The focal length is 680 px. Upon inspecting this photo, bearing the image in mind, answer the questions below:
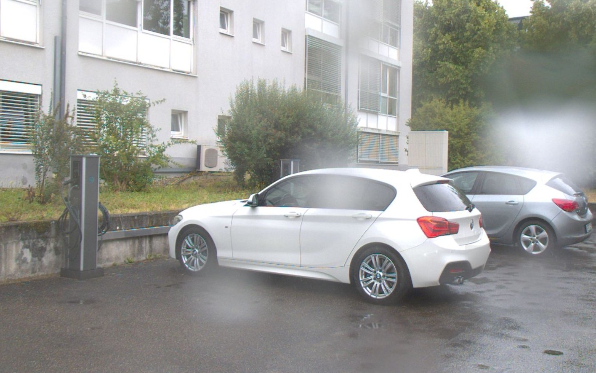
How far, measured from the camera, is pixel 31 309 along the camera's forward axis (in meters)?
6.98

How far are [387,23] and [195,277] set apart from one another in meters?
24.0

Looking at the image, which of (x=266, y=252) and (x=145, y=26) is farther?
(x=145, y=26)

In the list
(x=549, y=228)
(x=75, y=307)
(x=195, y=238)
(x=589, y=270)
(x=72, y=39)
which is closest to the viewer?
(x=75, y=307)

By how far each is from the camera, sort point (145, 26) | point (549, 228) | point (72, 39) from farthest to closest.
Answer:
point (145, 26) → point (72, 39) → point (549, 228)

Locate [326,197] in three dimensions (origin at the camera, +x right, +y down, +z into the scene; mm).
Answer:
(340, 130, 8015)

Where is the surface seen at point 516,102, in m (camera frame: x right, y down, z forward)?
(13.71, -5.01, 42.04)

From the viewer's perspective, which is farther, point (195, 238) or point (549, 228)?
point (549, 228)

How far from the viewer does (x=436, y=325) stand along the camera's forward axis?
23.5 ft

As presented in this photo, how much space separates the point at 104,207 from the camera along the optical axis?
35.0ft

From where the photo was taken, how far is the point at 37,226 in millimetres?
8486

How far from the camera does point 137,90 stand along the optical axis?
57.2 feet

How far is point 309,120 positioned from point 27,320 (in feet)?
32.5

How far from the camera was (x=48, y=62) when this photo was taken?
15.1 meters

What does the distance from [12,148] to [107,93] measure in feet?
9.13

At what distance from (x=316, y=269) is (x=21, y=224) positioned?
3.57 m

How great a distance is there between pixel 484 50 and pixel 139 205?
103ft

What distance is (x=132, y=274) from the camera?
9054 mm

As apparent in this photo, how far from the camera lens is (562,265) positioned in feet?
35.3

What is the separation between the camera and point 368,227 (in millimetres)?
7597

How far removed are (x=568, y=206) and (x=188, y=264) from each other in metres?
6.54

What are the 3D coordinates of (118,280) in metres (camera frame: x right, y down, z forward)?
(-2.24, 1.12, 8.63)

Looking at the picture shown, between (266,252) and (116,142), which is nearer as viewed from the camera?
(266,252)
